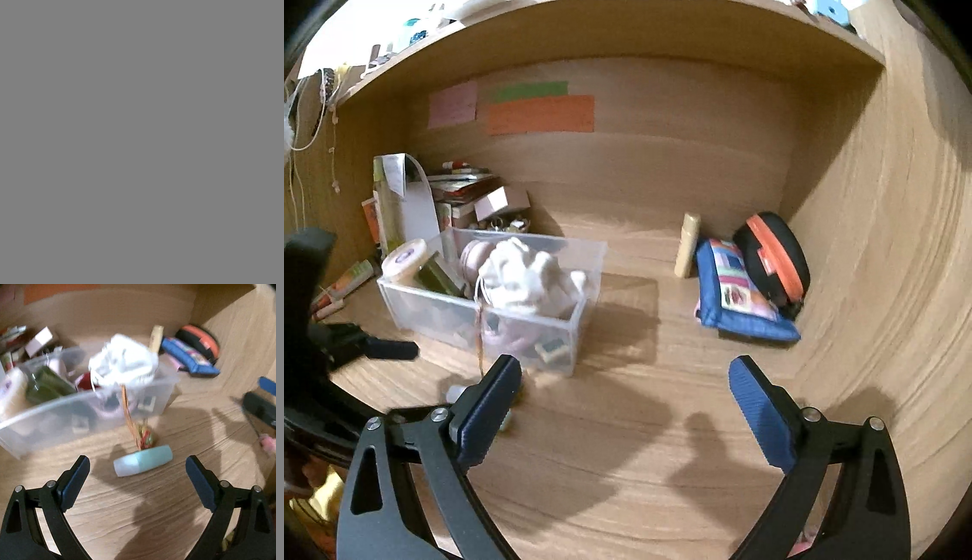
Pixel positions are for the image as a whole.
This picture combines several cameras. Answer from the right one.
I need to know: is the point at (x=578, y=282) over 30cm from the camera? Yes or no?
No
I need to know: is the cream tube at (x=689, y=245) over 20cm from the camera? Yes or no?
Yes
I need to know: is the blue pouch at (x=739, y=297) over 70cm from the camera? Yes or no?
No
I need to know: is the point at (x=747, y=368) over 4.3cm from the camera? Yes or no?
Yes
I need to know: is the point at (x=549, y=108) over 80cm from the camera? Yes or no?
No
I need to know: is the point at (x=543, y=389) over 53cm from the camera? Yes or no?
No
What distance separates the point at (x=495, y=249) from the camera? Reply in plain English.
The z-distance from the camera to the point at (x=495, y=249) is 21.9cm.
how far away is the point at (x=725, y=459) from the camera in this shot
Reply in plain English.
The camera is separated from the point at (x=725, y=459) by 17.7cm.
